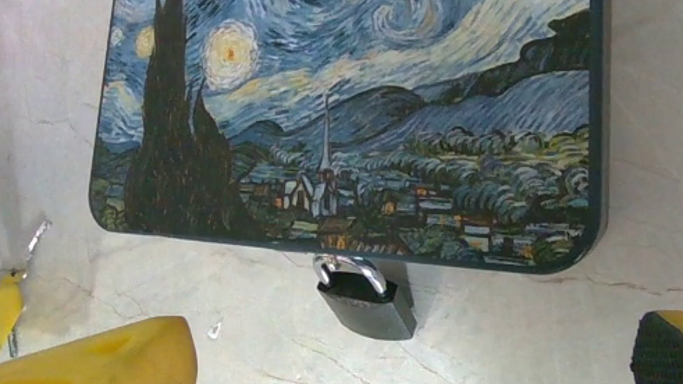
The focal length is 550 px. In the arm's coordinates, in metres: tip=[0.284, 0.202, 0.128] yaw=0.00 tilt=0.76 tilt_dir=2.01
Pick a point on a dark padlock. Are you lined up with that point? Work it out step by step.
Dark padlock: at (367, 302)
Spot straight below the gripper: (536, 296)
Offset right in the picture ≈ -0.054 m
Offset up in the picture ≈ -0.001 m
Picture right, in the arm's axes = (cos(yaw), sin(yaw)) = (cos(0.00), sin(0.00)) = (1.000, 0.000)
Picture up, in the arm's axes = (-sin(yaw), cos(yaw)) = (0.000, 1.000)
Move = offset right × picture right + offset up × picture up = -0.054 × (1.000, 0.000) + (-0.001) × (0.000, 1.000) = (-0.054, -0.001) m
New position = tip + move = (0.284, 0.202) + (-0.054, -0.001) = (0.230, 0.201) m
Length of the move = √((-0.054)² + (-0.001)²) = 0.054 m
Lined up (within 0.02 m)? 0.054 ≥ 0.02, so no
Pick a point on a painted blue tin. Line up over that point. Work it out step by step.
Painted blue tin: at (372, 41)
Spot straight below the gripper: (536, 296)
Offset right in the picture ≈ -0.028 m
Offset up in the picture ≈ 0.075 m
Picture right, in the arm's axes = (cos(yaw), sin(yaw)) = (cos(0.00), sin(0.00)) = (1.000, 0.000)
Picture up, in the arm's axes = (-sin(yaw), cos(yaw)) = (0.000, 1.000)
Move = offset right × picture right + offset up × picture up = -0.028 × (1.000, 0.000) + 0.075 × (0.000, 1.000) = (-0.028, 0.075) m
New position = tip + move = (0.284, 0.202) + (-0.028, 0.075) = (0.256, 0.277) m
Length of the move = √((-0.028)² + 0.075²) = 0.080 m
Lined up to begin with (within 0.02 m)? 0.080 ≥ 0.02, so no
